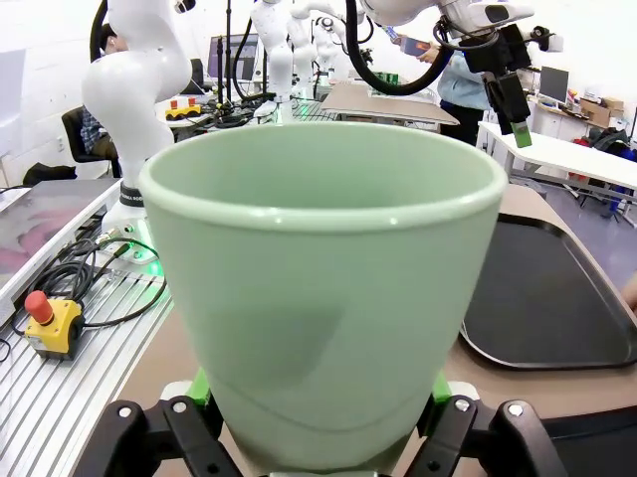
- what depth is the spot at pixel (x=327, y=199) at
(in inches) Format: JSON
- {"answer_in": 4.7}
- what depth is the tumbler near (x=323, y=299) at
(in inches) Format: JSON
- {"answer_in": 2.2}
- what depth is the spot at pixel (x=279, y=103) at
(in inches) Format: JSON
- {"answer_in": 61.9}
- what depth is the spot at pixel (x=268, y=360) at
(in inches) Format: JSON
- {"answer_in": 2.5}
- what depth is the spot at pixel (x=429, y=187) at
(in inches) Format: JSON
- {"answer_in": 4.0}
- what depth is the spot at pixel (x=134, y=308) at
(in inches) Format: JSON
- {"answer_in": 21.6}
